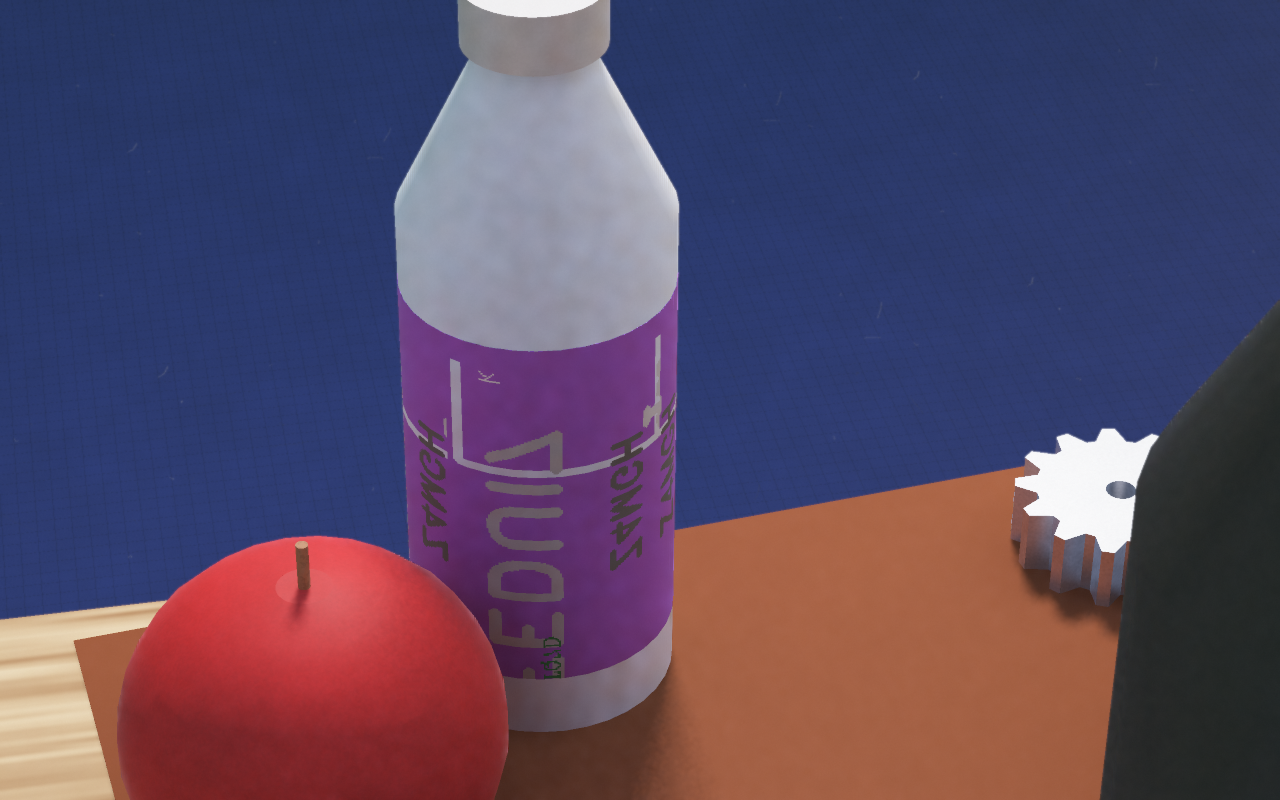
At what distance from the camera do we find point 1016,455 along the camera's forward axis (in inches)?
82.45

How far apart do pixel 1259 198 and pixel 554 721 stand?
1.740m

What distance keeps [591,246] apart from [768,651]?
13.0cm

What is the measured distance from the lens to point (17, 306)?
2.233 metres

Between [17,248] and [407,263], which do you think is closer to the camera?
[407,263]

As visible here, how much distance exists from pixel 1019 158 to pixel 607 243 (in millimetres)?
1798

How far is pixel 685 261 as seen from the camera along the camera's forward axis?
90.00 inches

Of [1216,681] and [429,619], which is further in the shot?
[429,619]

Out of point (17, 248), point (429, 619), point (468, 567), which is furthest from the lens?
point (17, 248)

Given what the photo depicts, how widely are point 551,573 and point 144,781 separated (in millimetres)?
101

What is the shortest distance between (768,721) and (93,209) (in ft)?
5.577

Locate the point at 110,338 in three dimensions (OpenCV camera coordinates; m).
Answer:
(-0.362, -0.042, 2.200)

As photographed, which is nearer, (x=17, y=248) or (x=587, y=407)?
(x=587, y=407)

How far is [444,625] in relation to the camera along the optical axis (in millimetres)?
632

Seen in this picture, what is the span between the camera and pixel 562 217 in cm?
63.6

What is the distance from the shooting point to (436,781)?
2.037 ft

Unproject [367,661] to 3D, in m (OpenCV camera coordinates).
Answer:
(-0.052, 0.050, 0.617)

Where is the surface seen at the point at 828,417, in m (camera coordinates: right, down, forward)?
(0.125, 0.012, 2.128)

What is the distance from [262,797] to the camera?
61.1 cm

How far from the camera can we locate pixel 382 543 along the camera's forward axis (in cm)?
201.3

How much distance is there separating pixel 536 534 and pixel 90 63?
1.914 m

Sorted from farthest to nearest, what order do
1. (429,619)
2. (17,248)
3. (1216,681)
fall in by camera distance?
(17,248) > (429,619) > (1216,681)

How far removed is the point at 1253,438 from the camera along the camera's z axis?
1.189 ft
